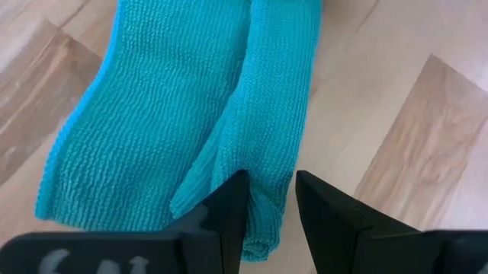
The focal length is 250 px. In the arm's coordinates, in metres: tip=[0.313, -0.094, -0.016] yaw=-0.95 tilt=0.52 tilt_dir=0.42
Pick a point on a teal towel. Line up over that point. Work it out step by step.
Teal towel: pixel (187, 116)
Going straight down, the gripper lands at: (268, 182)
Offset right in the image ≈ -0.037 m
Offset up in the image ≈ 0.029 m
Image right, in the arm's axes = (cos(yaw), sin(yaw)) = (cos(-0.95), sin(-0.95)) = (0.582, -0.813)
Image up, in the arm's axes = (-sin(yaw), cos(yaw)) = (0.813, 0.582)
Move = offset right × image right + offset up × image up = -0.037 × (0.582, -0.813) + 0.029 × (0.813, 0.582) = (0.002, 0.047) m
New position = tip + move = (0.313, -0.094) + (0.002, 0.047) = (0.315, -0.047) m
Distance to move = √(0.002² + 0.047²) = 0.047 m
Lined up before moving (within 0.02 m)? 0.047 ≥ 0.02, so no
